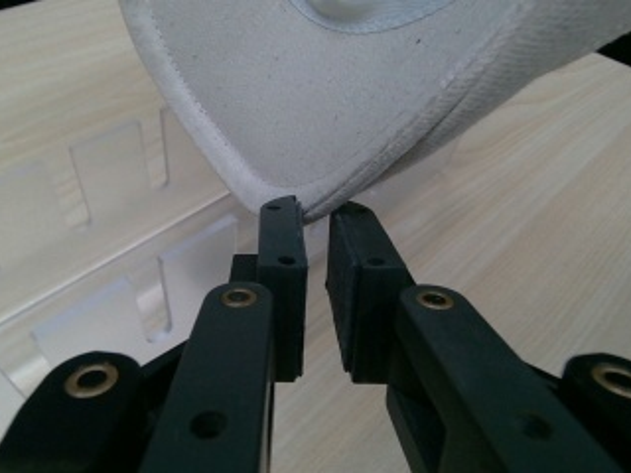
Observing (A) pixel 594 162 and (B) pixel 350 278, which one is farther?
(A) pixel 594 162

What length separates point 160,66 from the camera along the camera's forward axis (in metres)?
0.174

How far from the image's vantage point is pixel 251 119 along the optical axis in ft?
0.536

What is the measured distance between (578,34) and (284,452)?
0.155m

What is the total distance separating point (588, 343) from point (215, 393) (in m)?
0.206

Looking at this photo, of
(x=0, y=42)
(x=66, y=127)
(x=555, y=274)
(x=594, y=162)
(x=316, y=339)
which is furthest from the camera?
(x=0, y=42)

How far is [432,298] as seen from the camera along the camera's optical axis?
0.260ft

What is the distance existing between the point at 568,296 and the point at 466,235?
0.184 ft

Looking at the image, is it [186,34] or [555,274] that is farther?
[555,274]

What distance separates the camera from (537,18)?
7.6 centimetres

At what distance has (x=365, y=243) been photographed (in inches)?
3.69

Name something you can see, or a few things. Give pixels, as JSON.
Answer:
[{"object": "slotted rack", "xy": [95, 286]}]

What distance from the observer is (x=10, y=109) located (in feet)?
0.873

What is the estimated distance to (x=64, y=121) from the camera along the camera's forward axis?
26.4 cm

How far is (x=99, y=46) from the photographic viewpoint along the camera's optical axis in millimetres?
320

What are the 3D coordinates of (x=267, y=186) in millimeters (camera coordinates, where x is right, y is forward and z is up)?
(-18, 155, 18)

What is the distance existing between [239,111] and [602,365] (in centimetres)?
14.1

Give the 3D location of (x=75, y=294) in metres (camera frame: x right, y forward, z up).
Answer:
(-0.110, 0.188, -0.027)
